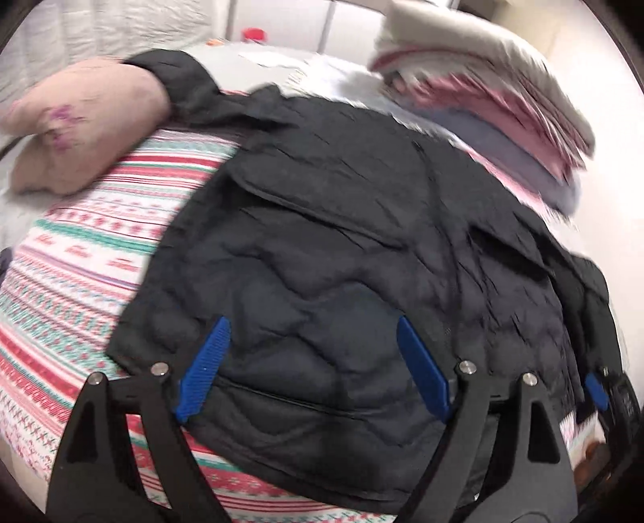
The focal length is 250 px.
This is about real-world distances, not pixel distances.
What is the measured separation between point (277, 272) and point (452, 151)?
1.457ft

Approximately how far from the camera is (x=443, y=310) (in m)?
0.204

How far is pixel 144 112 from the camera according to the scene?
0.813ft

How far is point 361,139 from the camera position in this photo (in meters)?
0.323

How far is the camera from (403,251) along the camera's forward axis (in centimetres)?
21.8

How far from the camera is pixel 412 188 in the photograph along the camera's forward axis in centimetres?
30.3

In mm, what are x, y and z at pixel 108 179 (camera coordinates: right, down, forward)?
(-270, -101, 233)

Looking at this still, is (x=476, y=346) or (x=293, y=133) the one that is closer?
(x=476, y=346)

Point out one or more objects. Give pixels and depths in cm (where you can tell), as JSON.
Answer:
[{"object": "bedspread", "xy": [80, 258]}, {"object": "pink pillow", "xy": [84, 129]}, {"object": "black quilted jacket", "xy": [343, 249], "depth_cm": 19.8}]

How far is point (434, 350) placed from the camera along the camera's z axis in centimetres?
8.1

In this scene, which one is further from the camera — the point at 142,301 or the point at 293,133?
the point at 293,133

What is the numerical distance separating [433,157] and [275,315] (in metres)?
0.365

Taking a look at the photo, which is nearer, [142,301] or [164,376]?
[164,376]

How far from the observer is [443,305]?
207mm

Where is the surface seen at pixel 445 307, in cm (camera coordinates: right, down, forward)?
(12.5, 4.8, 20.7)

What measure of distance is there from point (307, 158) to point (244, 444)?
0.899 ft

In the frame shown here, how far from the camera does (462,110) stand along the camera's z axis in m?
0.505

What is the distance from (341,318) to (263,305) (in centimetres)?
5.4
